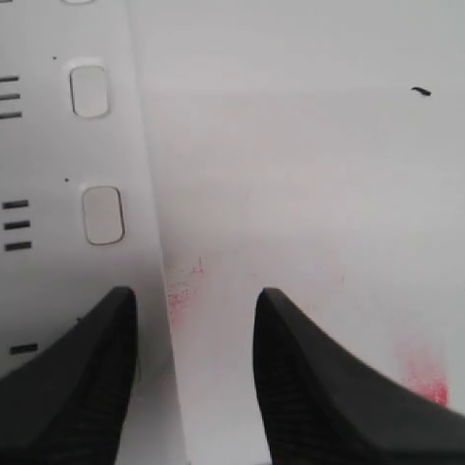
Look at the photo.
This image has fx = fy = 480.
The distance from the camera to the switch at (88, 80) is 6 in.
